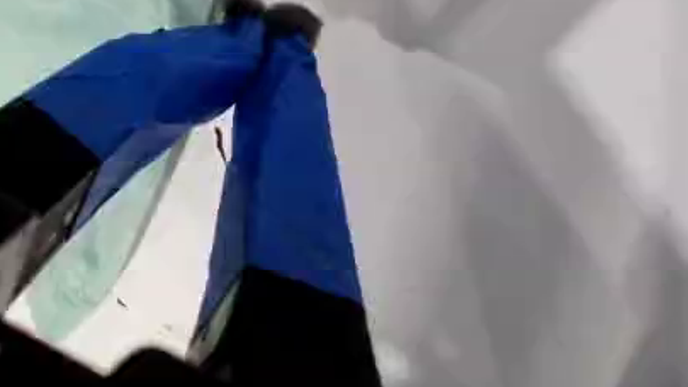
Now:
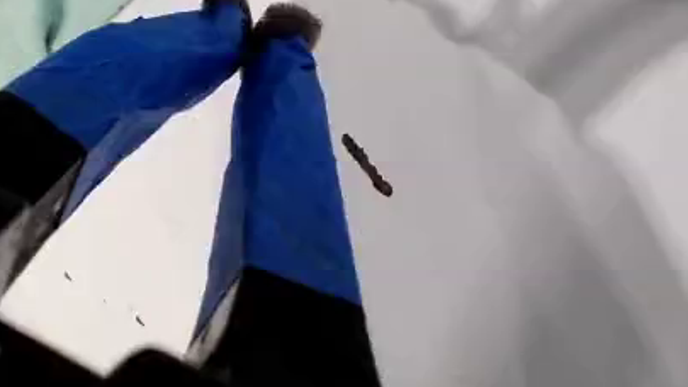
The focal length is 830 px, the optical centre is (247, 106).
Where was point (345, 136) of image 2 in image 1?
hidden
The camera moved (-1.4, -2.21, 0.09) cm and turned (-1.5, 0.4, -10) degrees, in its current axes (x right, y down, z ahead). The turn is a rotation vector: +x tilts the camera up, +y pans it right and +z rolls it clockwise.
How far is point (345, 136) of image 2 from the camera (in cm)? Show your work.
In image 1: hidden, so can't triangulate
Estimated depth ≈ 19.3 cm
